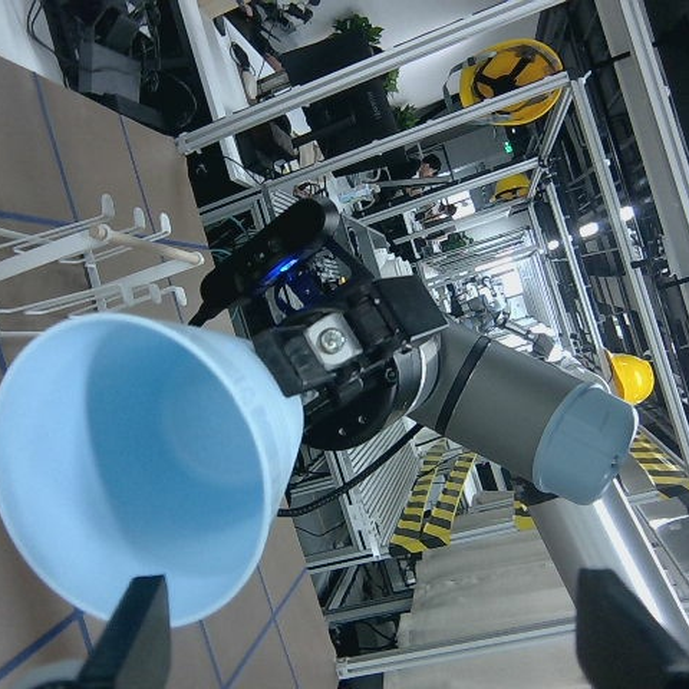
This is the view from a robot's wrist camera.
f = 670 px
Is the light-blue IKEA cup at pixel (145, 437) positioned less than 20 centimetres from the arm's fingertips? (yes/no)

yes

